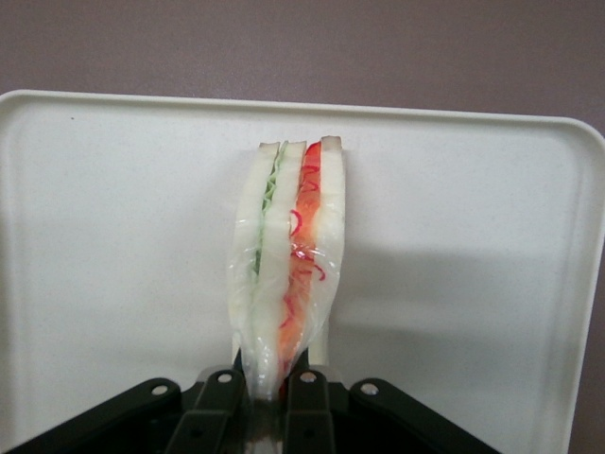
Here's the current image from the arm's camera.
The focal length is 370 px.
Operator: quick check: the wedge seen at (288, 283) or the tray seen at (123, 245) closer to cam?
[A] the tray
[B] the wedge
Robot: B
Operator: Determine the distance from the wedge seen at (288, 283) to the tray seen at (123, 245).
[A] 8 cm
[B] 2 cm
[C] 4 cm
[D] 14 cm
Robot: D
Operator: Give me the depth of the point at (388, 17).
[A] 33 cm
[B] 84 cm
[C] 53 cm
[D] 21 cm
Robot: D
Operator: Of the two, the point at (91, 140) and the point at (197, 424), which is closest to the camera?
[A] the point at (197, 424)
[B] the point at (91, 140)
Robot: A
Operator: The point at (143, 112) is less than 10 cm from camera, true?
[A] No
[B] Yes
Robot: A
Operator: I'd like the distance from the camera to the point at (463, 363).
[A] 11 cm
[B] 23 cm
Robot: B
